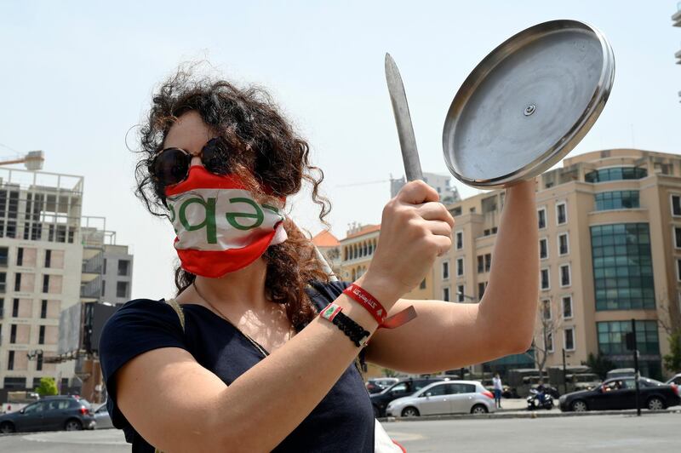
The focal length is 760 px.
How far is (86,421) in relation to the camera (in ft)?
88.4

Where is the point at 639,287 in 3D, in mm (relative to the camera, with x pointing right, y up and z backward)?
(24361, -4955, -62000)

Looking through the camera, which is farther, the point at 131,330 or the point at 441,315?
the point at 441,315

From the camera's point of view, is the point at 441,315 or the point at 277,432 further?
the point at 441,315

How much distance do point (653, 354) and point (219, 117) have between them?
64.4 meters

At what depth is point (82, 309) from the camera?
2452 inches

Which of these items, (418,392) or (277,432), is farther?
(418,392)

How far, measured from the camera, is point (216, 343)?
168 centimetres

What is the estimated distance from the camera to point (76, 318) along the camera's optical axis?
6469 cm

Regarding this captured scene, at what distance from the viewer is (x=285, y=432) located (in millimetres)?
1333

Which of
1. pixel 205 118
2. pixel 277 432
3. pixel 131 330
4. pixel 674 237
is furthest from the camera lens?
pixel 674 237

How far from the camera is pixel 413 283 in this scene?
1395 millimetres

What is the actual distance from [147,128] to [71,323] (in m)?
68.8

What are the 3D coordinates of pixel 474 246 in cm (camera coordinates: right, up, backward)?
(1305, -195, -7412)

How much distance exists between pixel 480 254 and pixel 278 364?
73103 millimetres

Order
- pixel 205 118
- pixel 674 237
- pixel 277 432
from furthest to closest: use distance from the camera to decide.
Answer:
pixel 674 237, pixel 205 118, pixel 277 432

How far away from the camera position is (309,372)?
1.32 m

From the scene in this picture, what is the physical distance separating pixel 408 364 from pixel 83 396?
80.0 m

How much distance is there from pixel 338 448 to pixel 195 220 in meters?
0.62

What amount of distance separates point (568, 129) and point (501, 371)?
70.1 m

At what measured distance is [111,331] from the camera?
1.61 m

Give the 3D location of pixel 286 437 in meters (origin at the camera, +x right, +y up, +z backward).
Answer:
(-0.11, -0.42, -1.50)

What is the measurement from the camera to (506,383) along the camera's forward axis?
54.5m
